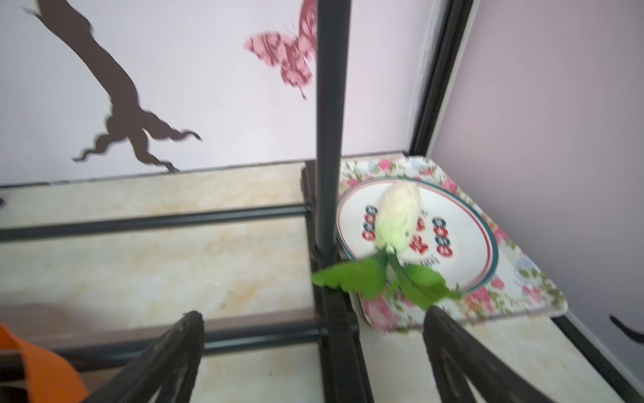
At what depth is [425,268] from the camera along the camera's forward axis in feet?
0.826

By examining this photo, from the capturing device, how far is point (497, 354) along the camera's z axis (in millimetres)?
215

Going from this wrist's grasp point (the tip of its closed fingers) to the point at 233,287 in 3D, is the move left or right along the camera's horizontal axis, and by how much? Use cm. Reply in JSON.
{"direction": "left", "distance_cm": 9.8}

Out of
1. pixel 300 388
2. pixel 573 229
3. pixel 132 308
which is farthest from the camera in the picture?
pixel 573 229

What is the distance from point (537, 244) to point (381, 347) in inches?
11.02

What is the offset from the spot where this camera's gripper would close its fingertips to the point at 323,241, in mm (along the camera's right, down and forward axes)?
(10, -2, 154)

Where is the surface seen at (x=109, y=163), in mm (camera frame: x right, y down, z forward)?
(-432, -59, 476)

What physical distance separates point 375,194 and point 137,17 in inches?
18.70

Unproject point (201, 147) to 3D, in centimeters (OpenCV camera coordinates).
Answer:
(-24.4, -9.5, 49.1)

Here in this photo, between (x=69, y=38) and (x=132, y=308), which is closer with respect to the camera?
(x=132, y=308)

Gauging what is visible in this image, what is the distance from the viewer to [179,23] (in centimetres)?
37.9

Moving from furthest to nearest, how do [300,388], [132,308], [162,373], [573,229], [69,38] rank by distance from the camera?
1. [69,38]
2. [573,229]
3. [132,308]
4. [300,388]
5. [162,373]

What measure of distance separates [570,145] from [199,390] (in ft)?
1.542

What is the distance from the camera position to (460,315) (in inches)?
9.34

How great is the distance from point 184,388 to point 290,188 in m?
0.347

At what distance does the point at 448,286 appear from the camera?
0.816ft

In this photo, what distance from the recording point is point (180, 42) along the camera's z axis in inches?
15.49

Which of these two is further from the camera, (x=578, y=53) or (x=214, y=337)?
(x=578, y=53)

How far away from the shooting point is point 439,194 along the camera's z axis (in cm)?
35.3

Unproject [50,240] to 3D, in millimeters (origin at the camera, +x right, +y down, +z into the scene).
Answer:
(-385, 65, 330)

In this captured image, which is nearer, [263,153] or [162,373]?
[162,373]

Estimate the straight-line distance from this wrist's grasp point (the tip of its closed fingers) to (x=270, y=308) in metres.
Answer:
0.178

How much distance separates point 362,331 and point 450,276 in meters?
0.121

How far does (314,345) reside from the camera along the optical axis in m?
0.224

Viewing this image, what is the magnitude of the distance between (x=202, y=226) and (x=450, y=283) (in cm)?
34.3

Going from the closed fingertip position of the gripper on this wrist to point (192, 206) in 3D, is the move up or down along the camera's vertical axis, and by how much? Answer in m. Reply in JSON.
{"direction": "up", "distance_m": 0.031}

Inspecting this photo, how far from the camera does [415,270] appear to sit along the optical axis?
9.91 inches
